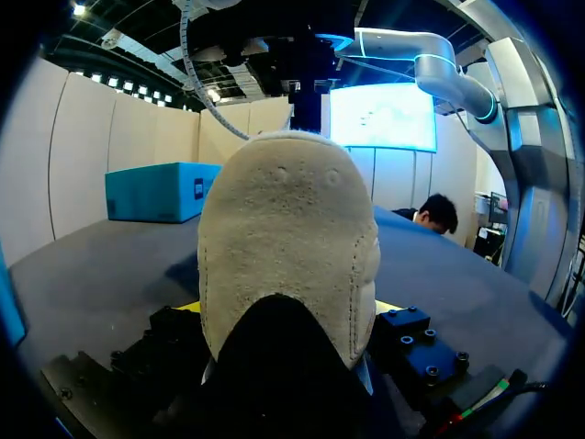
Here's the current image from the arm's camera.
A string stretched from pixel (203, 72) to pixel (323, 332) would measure 610 cm.
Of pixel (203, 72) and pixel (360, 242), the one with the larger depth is pixel (203, 72).
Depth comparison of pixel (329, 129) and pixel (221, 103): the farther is pixel (221, 103).
